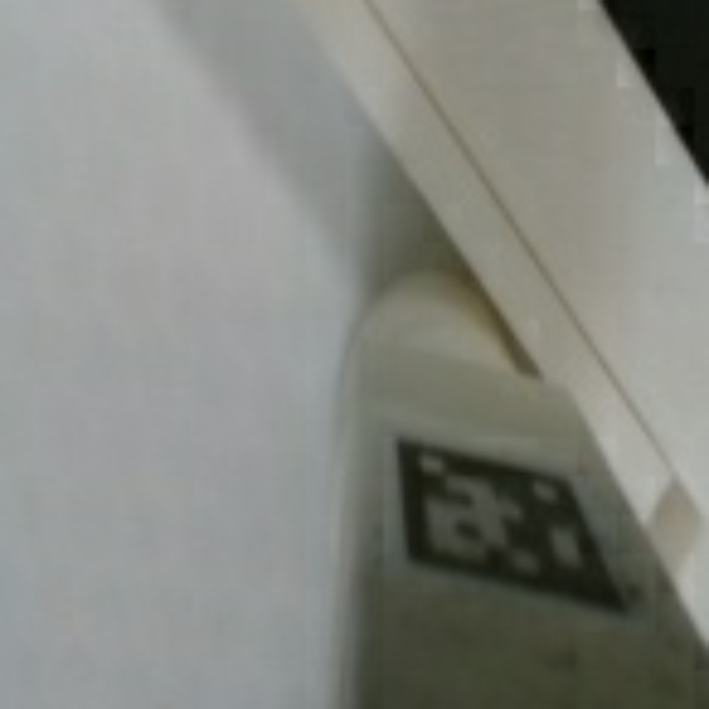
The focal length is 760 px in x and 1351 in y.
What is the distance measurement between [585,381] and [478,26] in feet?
0.109

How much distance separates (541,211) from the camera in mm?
107

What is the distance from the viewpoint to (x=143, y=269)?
0.443 ft

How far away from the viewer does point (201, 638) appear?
144 mm

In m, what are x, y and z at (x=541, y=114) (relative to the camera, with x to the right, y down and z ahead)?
(0.026, -0.019, 0.105)

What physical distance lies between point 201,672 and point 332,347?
4.3 cm

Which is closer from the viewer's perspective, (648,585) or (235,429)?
(648,585)

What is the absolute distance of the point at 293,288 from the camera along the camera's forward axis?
0.444ft

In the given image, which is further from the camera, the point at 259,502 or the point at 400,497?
the point at 259,502

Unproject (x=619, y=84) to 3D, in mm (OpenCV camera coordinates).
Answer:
(37, -21, 104)

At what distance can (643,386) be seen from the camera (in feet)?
0.364

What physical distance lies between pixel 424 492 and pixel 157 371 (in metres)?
0.072

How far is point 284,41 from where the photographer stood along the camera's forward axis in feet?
0.425

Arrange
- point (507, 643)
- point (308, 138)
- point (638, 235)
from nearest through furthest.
point (507, 643) → point (638, 235) → point (308, 138)

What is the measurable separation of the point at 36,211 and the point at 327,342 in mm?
49

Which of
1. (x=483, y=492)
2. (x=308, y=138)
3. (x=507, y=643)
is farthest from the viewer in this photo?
(x=308, y=138)

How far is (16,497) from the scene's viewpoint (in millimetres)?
141

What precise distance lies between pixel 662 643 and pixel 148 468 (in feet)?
0.322

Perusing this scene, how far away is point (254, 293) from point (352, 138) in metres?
0.023

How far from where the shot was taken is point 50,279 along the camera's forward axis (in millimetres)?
135

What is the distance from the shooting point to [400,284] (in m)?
0.135

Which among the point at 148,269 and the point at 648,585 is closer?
the point at 648,585

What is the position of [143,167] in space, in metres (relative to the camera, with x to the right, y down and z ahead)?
(-0.035, -0.017, 0.133)
